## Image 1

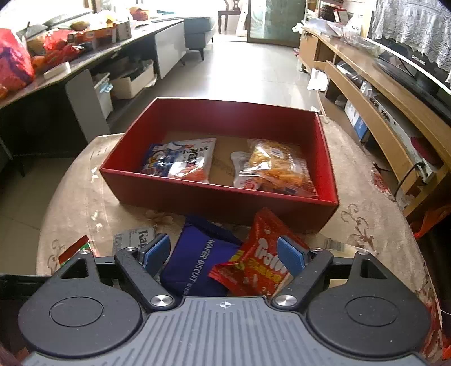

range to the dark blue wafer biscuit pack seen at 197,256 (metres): 0.205
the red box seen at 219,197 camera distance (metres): 0.210
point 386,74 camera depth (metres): 0.444
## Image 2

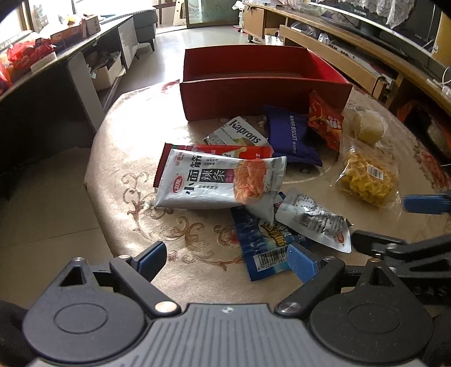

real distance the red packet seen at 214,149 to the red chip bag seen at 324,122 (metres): 0.150
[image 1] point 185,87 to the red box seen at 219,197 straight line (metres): 1.091
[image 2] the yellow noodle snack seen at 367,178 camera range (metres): 0.212
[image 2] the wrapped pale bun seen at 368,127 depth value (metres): 0.254
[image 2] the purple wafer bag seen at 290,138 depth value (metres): 0.250
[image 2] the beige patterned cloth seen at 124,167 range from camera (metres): 0.253
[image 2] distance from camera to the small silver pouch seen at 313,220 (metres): 0.190
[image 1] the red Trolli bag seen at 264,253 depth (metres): 0.202
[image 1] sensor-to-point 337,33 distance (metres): 0.742
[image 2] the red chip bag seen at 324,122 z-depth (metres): 0.244
